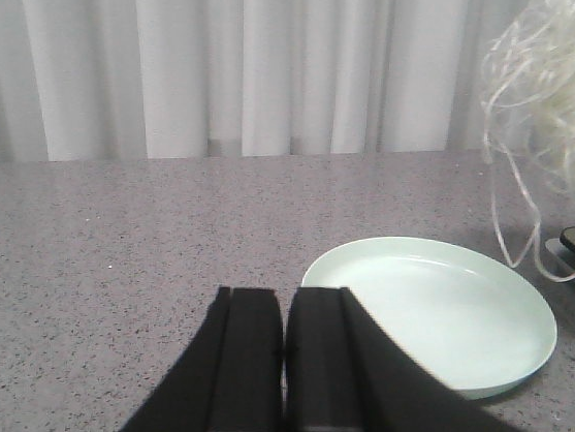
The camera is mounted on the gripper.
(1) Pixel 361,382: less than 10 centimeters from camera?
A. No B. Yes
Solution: B
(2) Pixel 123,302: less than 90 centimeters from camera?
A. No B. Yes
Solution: B
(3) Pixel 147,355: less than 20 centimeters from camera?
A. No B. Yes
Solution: A
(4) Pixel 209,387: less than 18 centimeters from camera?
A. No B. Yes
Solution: B
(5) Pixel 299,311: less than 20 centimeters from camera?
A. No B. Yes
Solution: B
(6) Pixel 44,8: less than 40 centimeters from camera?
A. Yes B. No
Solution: B
